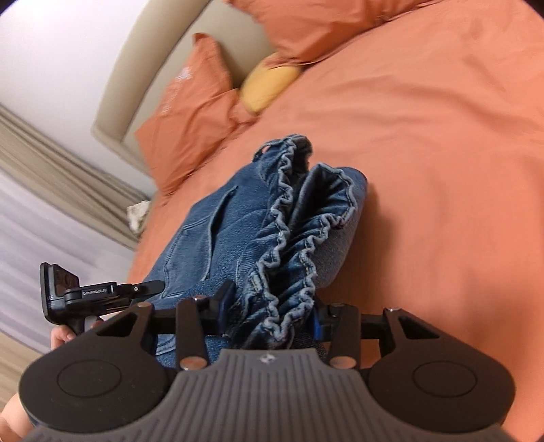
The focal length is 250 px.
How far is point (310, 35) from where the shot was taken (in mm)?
508

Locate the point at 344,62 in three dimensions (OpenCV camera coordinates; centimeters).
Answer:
(16.0, -36.7, 45.5)

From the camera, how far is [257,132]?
62.5cm

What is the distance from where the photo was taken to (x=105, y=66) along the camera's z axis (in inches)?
34.70

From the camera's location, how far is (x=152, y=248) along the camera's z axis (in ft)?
3.071

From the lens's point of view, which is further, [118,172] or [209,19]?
[118,172]

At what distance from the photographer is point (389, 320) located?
78 millimetres

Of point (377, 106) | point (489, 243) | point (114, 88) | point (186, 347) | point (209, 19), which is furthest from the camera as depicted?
point (114, 88)

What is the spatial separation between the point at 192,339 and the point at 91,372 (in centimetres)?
3.2

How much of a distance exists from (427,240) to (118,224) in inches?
73.29

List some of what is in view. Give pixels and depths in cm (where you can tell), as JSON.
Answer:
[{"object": "yellow cushion", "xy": [269, 85], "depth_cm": 64.6}, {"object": "beige headboard", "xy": [136, 78], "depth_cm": 90.9}, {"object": "ruffled waistband", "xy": [292, 252]}]

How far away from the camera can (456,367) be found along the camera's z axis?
0.047 m

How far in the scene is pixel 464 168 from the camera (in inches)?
7.22

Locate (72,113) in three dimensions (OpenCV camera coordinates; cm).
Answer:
(-126.4, -74.6, 112.6)

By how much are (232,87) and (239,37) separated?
0.201m

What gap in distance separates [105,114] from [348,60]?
1303 mm

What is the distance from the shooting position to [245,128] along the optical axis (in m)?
0.725

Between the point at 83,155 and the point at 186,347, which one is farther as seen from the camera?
the point at 83,155
